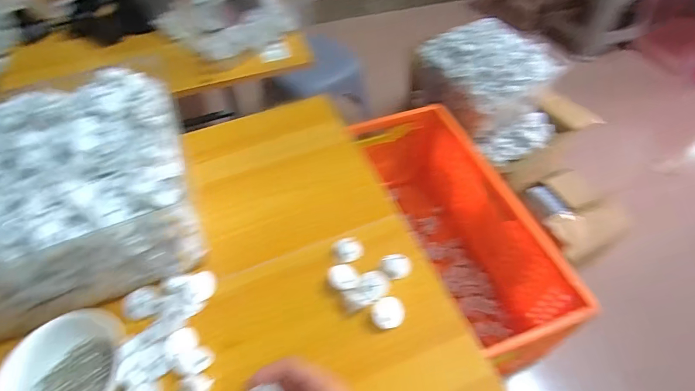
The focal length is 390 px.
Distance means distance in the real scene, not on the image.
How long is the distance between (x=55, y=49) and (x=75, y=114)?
458 millimetres

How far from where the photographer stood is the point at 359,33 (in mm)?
1193

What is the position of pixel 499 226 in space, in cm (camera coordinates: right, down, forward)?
(33.6, 6.9, 85.5)

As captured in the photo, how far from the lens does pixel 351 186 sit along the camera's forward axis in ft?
1.970

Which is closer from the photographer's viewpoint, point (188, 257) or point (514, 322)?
point (188, 257)

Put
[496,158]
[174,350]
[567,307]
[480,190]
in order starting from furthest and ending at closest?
[496,158]
[480,190]
[567,307]
[174,350]

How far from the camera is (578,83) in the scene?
60.00 inches

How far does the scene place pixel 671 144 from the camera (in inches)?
53.36

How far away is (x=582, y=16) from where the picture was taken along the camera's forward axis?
1.430 m

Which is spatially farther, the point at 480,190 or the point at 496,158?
the point at 496,158

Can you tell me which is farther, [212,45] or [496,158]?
[496,158]

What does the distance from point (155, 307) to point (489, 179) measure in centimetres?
67.2

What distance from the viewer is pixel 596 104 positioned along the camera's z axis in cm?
151.1

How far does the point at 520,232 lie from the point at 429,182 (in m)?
0.370

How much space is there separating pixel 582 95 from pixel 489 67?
2.729 ft

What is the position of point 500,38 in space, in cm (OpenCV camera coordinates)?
(38.1, -39.0, 96.3)

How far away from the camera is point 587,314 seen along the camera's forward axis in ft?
2.094

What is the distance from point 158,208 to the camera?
1.311 feet

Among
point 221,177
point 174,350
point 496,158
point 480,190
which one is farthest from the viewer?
point 496,158

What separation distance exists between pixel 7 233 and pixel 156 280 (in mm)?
152

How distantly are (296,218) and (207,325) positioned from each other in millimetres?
201

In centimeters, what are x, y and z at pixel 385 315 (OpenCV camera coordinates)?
(4.2, 13.4, 43.3)

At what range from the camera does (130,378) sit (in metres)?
0.395
